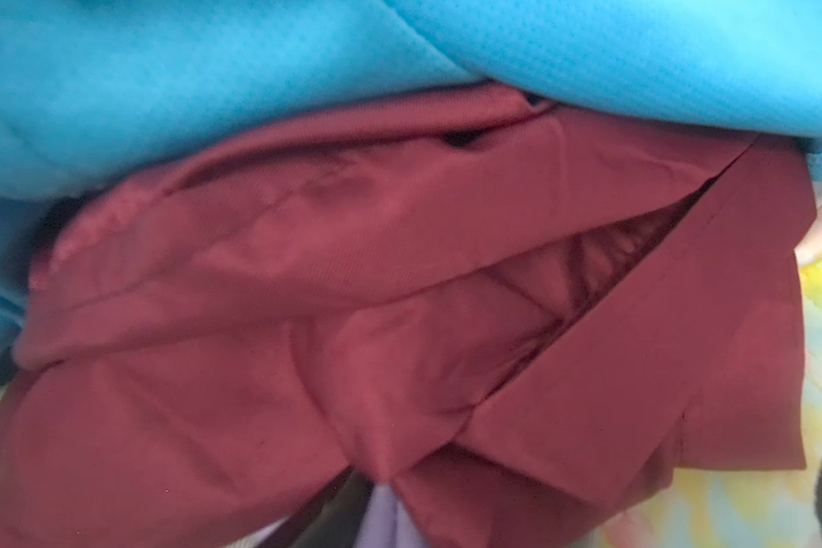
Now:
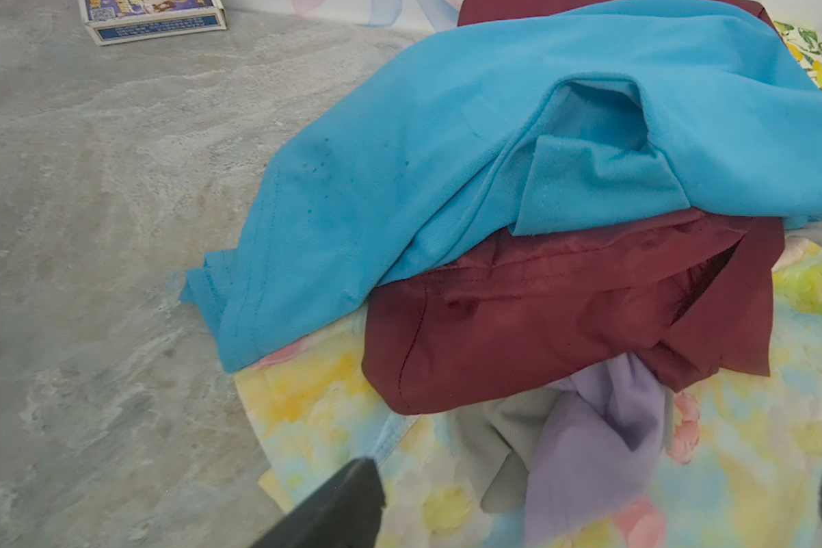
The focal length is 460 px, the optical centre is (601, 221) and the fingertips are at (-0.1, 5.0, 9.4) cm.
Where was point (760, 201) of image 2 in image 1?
[702, 75]
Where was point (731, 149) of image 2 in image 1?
out of view
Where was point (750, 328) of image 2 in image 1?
[753, 372]
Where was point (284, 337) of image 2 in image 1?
out of view
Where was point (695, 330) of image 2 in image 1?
[569, 401]
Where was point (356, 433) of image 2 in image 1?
out of view
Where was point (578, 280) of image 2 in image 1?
[156, 303]
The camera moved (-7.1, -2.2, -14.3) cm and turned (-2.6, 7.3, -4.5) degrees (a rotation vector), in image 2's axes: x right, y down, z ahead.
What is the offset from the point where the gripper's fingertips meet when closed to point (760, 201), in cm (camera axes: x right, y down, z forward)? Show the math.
Same point in image 1: (702, 75)
Lens distortion: small
With the camera's turn undone = (702, 75) rotated by (2.6, -7.3, 4.5) degrees = (655, 61)
Shift in y = 61 - 201 = -140 px
Pixels from centre = 61 - 221 = -160 px
Depth = (focal length * move down - pixels from centre * move ahead) / shift = (460 * (-2.2) - (-160) * (-14.3)) / (-140) = (-1012 - 2288) / (-140) = -3300 / (-140) = 23.6 cm
Right of the camera = (x - centre x) * depth / focal length = (760 - 601) * 23.6 / 460 = 8.2 cm
Down from the camera = (y - centre y) * depth / focal length = (201 - 221) * 23.6 / 460 = -1.0 cm
From the fingertips = (right, down, depth) - fingertips = (8.2, -1.0, 23.6) - (-0.1, 5.0, 9.4) = (8.3, -6.0, 14.2) cm
Between the fingers? no
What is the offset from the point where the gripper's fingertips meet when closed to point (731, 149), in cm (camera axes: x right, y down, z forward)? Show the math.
Same point in image 1: out of view, so can't triangulate
Depth ≈ 22.7 cm
Right of the camera ≈ 6.5 cm
Down from the camera ≈ -3.4 cm
From the fingertips = (right, down, depth) - fingertips = (6.5, -3.4, 22.7) - (-0.1, 5.0, 9.4) = (6.6, -8.4, 13.3) cm
Between the fingers? no
